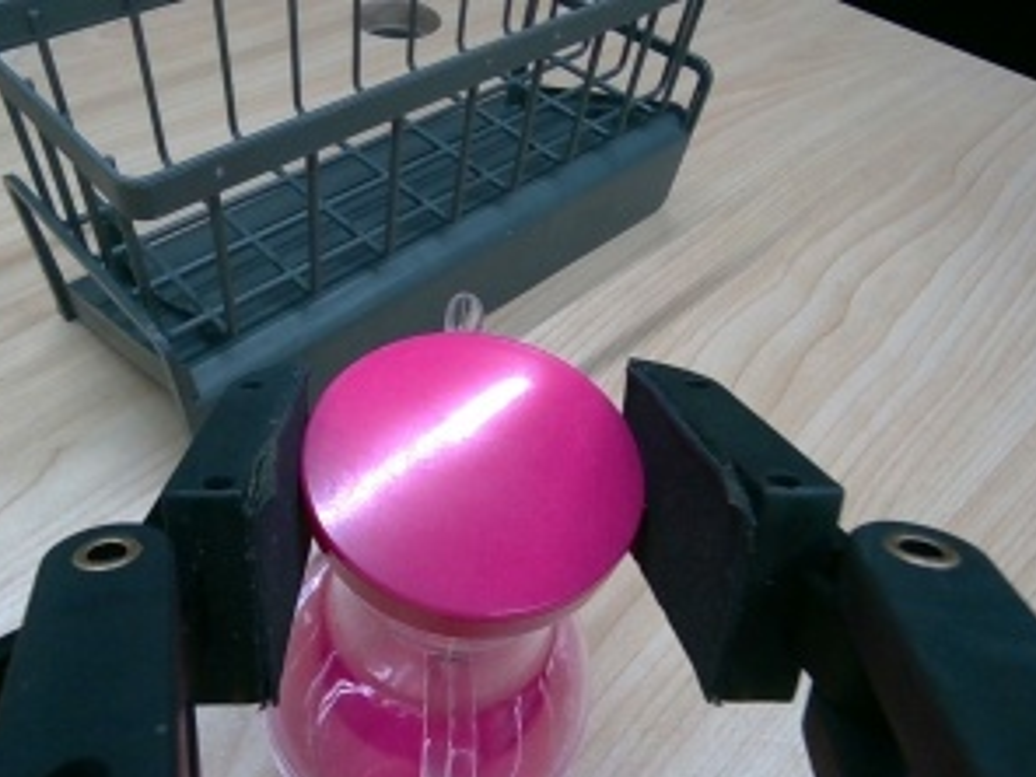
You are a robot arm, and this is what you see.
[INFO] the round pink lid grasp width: 0.041 meters
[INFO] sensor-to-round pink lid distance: 0.091 meters
